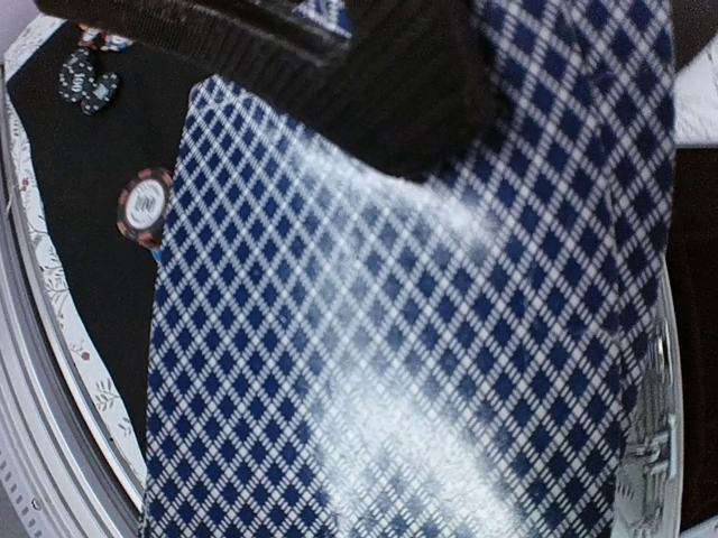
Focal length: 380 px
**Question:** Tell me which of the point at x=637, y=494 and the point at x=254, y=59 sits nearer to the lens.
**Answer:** The point at x=254, y=59

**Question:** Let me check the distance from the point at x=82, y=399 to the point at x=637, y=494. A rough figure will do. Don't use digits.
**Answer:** Thirty-four centimetres

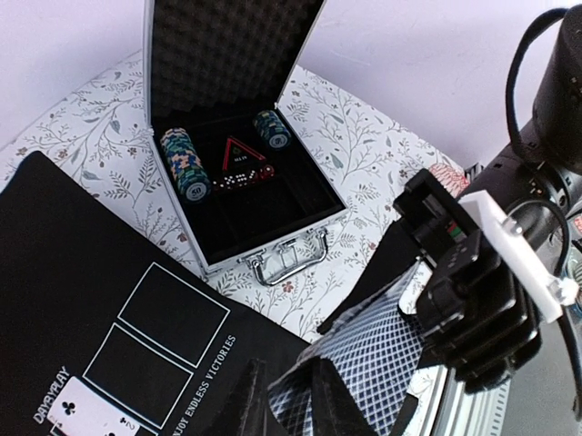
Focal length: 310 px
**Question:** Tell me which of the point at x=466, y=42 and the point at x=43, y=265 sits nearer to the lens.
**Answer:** The point at x=43, y=265

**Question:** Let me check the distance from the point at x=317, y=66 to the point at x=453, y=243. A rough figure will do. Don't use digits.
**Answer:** Sixty-four centimetres

